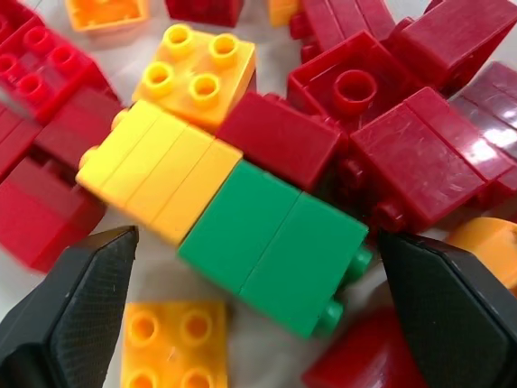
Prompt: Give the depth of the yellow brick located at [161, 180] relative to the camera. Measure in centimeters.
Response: Roughly 9.9 centimeters

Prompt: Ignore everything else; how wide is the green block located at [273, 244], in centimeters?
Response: Roughly 1.9 centimeters

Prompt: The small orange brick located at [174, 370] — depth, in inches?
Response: Roughly 3.7 inches

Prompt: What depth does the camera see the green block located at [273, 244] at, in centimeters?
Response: Roughly 8.9 centimeters

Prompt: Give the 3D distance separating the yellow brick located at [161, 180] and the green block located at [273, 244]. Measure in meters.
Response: Roughly 0.036 meters

